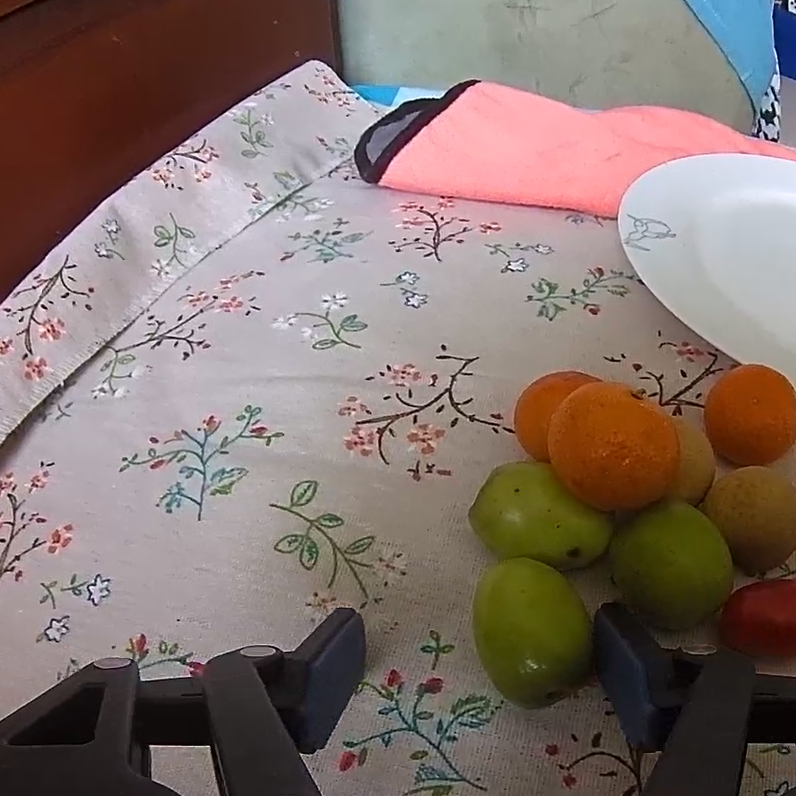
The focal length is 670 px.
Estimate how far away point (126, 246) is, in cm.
26.4
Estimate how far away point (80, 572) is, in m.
0.18
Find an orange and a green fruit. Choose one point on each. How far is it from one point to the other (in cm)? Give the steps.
Orange: at (614, 449), depth ≈ 15.4 cm
Green fruit: at (524, 514), depth ≈ 16.5 cm
Offset across the image ≈ 2.6 cm
Depth offset = 16.5 - 15.4 = 1.1 cm
Total distance = √(offset across the image² + depth offset²) = √(2.6² + 1.1²) = 2.8 cm
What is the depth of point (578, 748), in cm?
14.9
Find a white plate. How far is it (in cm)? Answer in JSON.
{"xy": [748, 246], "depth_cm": 27.6}
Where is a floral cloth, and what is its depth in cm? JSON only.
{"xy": [236, 417], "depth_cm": 21.8}
